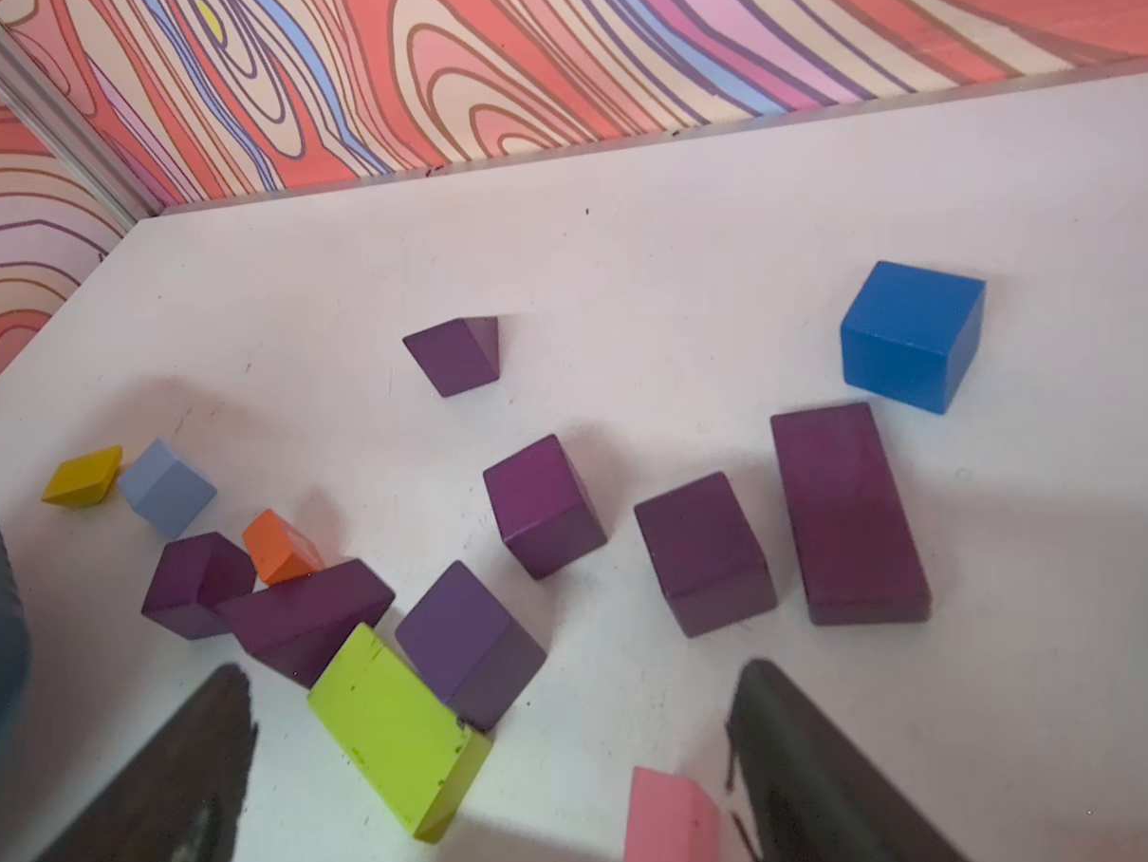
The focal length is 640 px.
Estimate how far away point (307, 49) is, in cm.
47.5
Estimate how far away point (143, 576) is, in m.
0.33
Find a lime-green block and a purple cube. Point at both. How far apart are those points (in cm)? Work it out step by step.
Lime-green block: at (416, 750), depth ≈ 19.6 cm
Purple cube: at (707, 556), depth ≈ 18.0 cm
Gap across the image ≈ 10.3 cm
Depth gap = 19.6 - 18.0 = 1.6 cm
Total distance = √(gap across the image² + depth gap²) = √(10.3² + 1.6²) = 10.4 cm
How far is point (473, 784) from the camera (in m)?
0.20
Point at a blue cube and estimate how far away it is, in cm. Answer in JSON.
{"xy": [916, 310], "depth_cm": 19.8}
